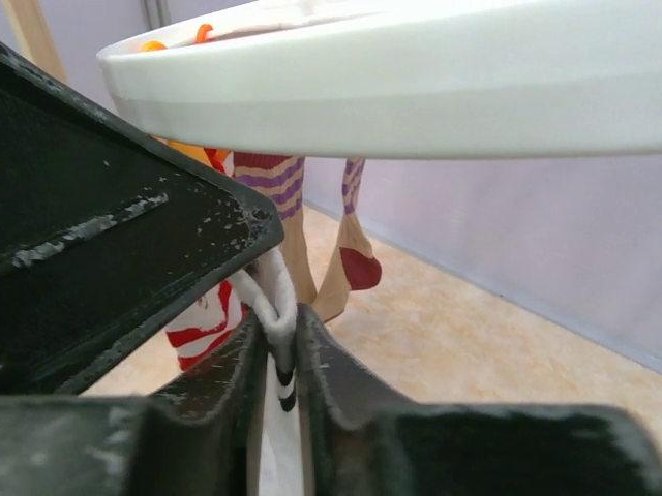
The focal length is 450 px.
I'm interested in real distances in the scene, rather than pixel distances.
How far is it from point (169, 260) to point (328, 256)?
0.587 meters

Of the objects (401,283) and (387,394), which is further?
(401,283)

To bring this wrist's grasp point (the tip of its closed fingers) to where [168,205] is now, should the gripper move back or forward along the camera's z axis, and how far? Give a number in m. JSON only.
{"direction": "back", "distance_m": 0.050}

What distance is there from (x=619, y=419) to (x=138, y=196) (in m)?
0.089

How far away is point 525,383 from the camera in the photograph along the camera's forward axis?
0.556 m

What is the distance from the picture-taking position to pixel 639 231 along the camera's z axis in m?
0.528

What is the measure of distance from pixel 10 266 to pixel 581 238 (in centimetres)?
61.0

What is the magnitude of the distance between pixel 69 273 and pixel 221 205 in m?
0.039

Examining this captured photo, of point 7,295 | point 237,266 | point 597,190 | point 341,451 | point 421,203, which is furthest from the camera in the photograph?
point 421,203

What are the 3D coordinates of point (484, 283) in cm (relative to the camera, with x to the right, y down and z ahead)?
(22.1, 5.2, 66.7)

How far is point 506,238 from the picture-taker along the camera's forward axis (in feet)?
2.045

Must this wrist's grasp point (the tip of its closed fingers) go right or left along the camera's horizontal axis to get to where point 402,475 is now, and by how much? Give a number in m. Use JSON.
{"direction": "right", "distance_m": 0.022}

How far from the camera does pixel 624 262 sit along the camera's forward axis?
555 millimetres

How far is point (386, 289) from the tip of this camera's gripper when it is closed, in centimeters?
50.6

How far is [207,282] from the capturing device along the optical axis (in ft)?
0.335

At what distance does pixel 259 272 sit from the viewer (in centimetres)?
13.7

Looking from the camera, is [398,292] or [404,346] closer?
[404,346]

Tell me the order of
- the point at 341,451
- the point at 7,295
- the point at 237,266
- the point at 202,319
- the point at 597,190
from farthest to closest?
the point at 597,190, the point at 202,319, the point at 237,266, the point at 7,295, the point at 341,451

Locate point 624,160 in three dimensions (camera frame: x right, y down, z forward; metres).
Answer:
(0.310, -0.093, 0.498)

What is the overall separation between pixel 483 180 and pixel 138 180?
1.846 ft

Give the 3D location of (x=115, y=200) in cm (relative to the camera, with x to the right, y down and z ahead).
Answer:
(-4.5, -1.0, 8.9)

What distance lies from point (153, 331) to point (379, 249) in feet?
2.050

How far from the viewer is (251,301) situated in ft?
0.437

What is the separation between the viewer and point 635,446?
3.3 cm

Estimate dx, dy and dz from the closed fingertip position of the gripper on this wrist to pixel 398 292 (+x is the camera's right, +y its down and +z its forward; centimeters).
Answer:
(11.0, 4.2, 49.4)

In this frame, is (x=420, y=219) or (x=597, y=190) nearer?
(x=597, y=190)

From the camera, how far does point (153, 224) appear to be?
0.095m
